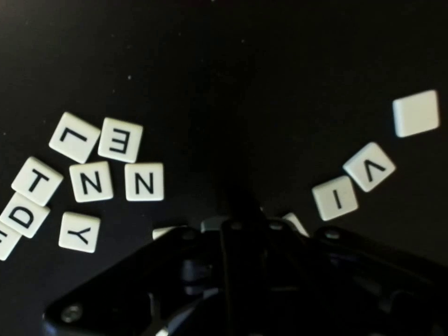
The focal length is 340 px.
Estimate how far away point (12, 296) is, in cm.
18.4
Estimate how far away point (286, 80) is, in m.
0.157
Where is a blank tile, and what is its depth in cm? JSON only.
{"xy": [415, 114], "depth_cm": 16.2}
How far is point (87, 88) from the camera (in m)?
0.156
